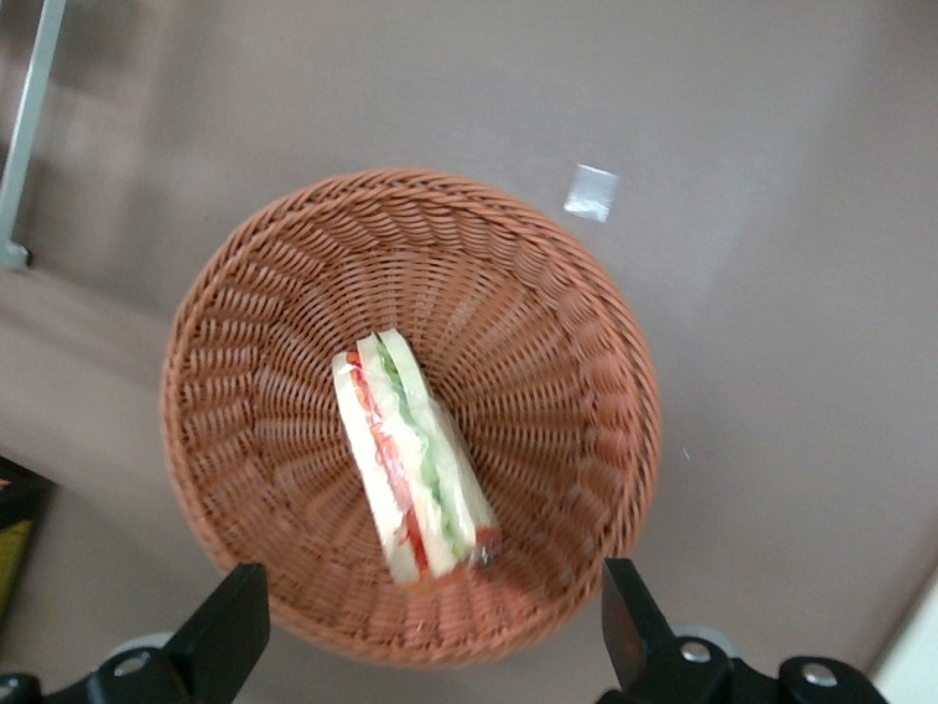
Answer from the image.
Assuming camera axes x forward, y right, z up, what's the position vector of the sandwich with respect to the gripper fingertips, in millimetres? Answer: (134, -21, 3)
